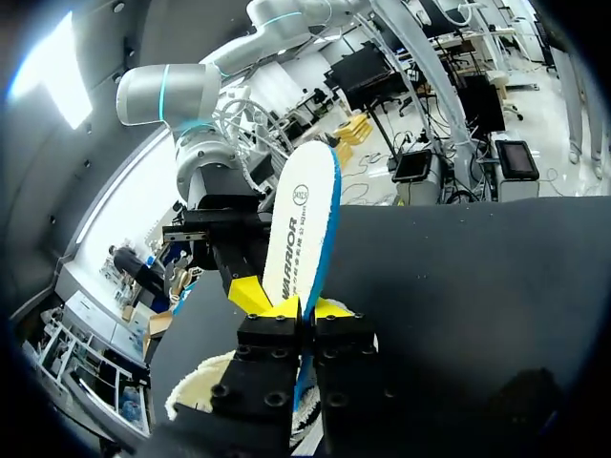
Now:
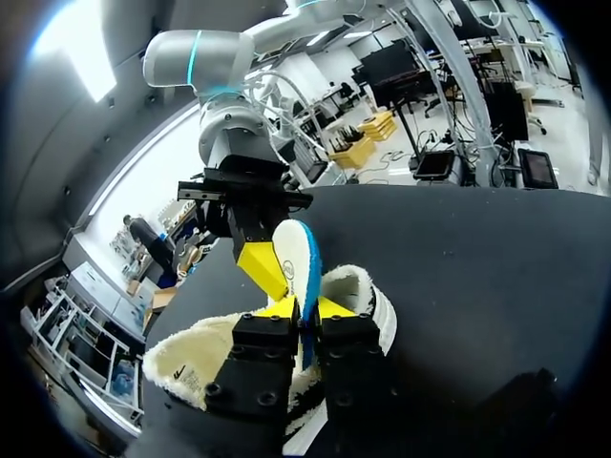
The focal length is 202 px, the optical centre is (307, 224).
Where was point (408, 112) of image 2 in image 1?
[382, 112]
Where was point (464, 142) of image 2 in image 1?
[440, 139]
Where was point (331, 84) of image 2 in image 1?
[304, 91]
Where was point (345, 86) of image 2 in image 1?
[318, 92]
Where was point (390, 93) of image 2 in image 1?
[363, 97]
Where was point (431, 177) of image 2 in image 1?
[409, 179]
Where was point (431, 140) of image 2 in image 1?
[407, 141]
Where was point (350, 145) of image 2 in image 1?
hidden
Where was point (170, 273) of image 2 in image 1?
[162, 298]
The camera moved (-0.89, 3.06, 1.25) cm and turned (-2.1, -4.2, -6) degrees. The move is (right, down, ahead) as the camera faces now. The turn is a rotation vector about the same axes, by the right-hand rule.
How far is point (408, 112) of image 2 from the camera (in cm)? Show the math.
Match in image 1: (382, 112)
Lens distortion: too large to triangulate
Depth ≈ 254.5 cm
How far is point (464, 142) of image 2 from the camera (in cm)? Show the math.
Match in image 1: (440, 139)
Lens distortion: too large to triangulate
Depth ≈ 81.9 cm
